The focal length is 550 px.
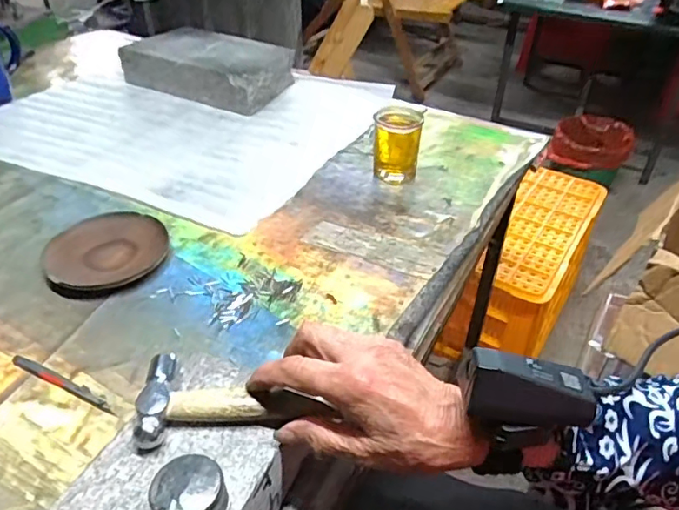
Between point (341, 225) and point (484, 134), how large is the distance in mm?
304

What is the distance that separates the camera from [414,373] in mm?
319

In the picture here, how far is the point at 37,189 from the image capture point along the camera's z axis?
67.6 centimetres

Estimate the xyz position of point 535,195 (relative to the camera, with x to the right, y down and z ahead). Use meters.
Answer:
(0.459, -0.138, 1.249)

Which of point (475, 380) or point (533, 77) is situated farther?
point (533, 77)

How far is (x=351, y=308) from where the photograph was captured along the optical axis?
0.52 meters

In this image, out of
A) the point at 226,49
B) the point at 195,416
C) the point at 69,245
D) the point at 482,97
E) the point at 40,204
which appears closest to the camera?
the point at 195,416

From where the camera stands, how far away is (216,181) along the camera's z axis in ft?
2.22

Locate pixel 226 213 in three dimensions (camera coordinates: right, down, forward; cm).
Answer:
(-12.9, -4.7, 63.9)

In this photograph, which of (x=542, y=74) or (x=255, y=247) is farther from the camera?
(x=542, y=74)

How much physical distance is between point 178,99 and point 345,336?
666 mm

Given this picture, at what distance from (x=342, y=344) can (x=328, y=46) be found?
1548mm

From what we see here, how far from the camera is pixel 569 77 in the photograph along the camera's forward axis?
2.60 metres

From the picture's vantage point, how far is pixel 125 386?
0.44m

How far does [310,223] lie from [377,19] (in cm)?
196.0

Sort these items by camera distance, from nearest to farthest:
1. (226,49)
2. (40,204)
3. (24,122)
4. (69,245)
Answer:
(69,245) < (40,204) < (24,122) < (226,49)

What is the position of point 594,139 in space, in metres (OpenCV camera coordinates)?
(0.799, -0.360, 1.671)

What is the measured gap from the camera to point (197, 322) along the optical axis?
50.2 cm

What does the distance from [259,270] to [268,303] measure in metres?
0.05

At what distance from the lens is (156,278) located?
55.2cm

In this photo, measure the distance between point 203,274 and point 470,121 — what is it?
1.601 ft

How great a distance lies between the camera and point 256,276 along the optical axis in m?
0.55

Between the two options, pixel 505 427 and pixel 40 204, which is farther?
pixel 40 204
